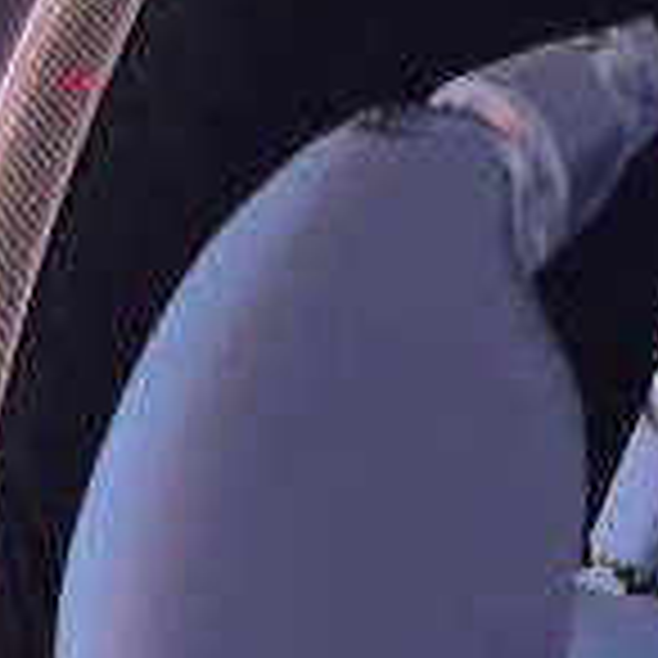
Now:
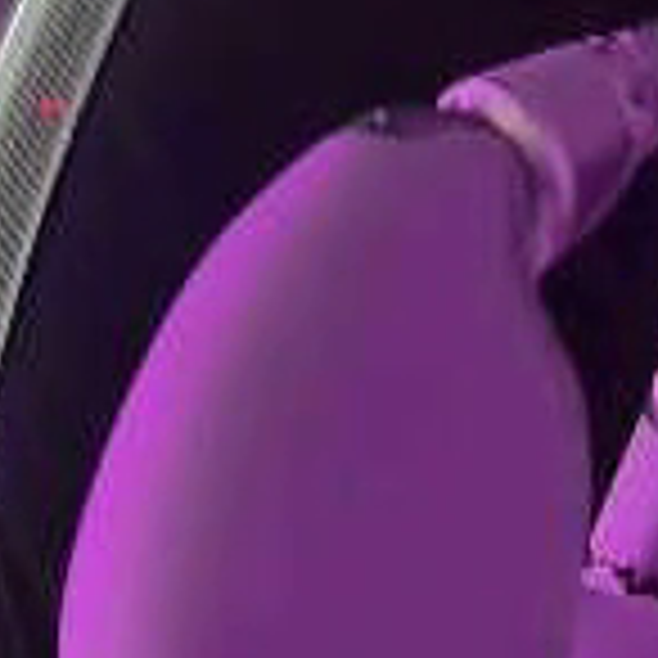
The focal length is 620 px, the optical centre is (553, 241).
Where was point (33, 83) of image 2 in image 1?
[60, 55]
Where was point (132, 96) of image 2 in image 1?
[158, 72]
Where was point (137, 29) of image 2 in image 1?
[164, 5]
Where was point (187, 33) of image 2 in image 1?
[213, 11]
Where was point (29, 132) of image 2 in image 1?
[54, 104]
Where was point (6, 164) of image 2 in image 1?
[31, 134]
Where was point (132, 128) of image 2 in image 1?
[158, 103]
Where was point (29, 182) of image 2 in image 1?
[53, 153]
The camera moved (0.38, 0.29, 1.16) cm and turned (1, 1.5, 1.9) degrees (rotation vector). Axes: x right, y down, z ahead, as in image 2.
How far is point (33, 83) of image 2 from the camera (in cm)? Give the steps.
In image 1: (60, 55)
Lens distortion: too large to triangulate
Depth by eye ≈ 97.5 cm
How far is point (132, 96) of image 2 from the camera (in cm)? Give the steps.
In image 1: (158, 72)
Lens distortion: too large to triangulate
Depth by eye ≈ 97.8 cm
